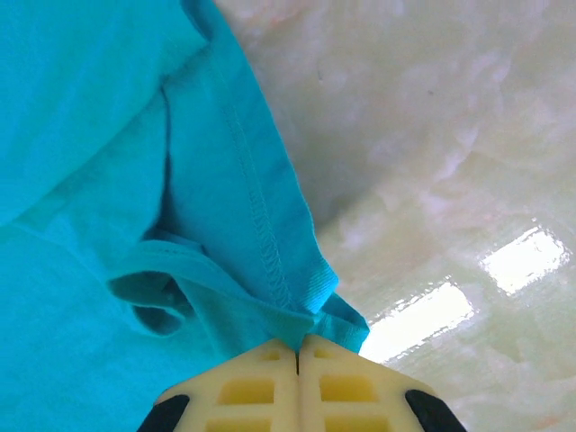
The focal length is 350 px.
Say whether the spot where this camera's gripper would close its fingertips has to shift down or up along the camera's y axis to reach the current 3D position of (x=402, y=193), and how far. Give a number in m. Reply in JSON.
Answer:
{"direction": "up", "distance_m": 0.046}

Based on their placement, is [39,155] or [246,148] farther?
[39,155]

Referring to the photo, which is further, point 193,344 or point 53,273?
point 53,273

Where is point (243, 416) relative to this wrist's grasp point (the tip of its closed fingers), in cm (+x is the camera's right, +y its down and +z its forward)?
(-1.0, -0.3, -3.4)

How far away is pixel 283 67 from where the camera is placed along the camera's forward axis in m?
0.151

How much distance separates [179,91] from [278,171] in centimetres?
6.1

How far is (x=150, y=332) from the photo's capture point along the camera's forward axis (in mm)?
182

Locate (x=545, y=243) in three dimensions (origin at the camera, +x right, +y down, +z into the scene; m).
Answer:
(0.101, 0.011, 0.137)

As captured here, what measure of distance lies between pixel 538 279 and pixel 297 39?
0.460 feet

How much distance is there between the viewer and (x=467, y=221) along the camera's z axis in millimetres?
144

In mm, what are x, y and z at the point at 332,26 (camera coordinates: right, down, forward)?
(17, -78, 142)

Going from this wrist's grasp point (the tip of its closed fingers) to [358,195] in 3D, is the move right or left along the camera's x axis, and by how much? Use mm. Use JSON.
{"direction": "right", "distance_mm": 28}

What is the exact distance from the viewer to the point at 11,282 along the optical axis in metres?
0.216

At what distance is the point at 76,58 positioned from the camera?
0.553ft

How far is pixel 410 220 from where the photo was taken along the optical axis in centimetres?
15.0

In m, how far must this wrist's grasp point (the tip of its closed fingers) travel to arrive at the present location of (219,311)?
0.065

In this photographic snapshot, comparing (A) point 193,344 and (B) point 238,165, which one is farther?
(A) point 193,344

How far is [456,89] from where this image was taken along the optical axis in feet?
0.443

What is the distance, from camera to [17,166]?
18.6 cm

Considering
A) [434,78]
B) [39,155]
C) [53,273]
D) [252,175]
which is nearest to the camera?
[434,78]

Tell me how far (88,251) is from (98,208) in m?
0.023

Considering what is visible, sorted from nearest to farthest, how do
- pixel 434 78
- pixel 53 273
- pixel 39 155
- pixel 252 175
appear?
pixel 434 78 < pixel 252 175 < pixel 39 155 < pixel 53 273

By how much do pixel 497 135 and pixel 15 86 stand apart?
9.10 inches

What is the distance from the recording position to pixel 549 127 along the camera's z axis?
129mm

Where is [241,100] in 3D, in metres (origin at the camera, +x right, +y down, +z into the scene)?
(-0.022, -0.051, 0.155)

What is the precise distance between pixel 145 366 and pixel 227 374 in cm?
15.3

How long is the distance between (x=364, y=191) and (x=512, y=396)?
0.112 metres
